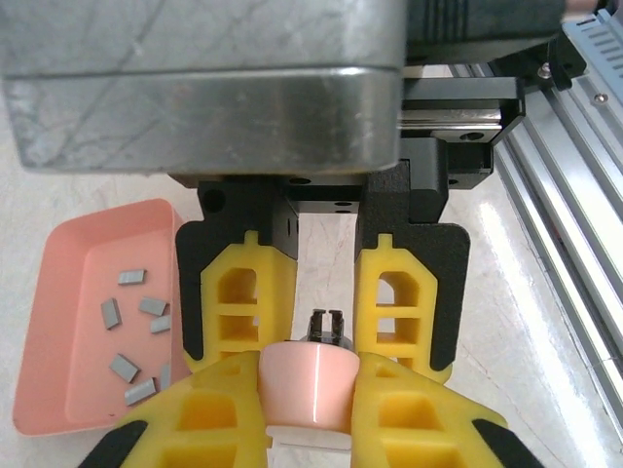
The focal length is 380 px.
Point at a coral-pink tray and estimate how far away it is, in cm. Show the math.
Position in the image: (67, 292)
Opposite edges: (91, 214), (102, 426)
Apparent size = sqrt((102 - 91)^2 + (426 - 214)^2) = 212 px
True size: about 18.3 cm
Distance from the camera = focal length * true size / apparent size = 380 * 18.3 / 212 = 32.8 cm
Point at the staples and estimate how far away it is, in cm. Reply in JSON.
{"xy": [122, 368], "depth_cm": 31.9}
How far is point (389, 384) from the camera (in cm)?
7.5
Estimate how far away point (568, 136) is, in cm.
32.5
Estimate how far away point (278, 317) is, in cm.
10.9
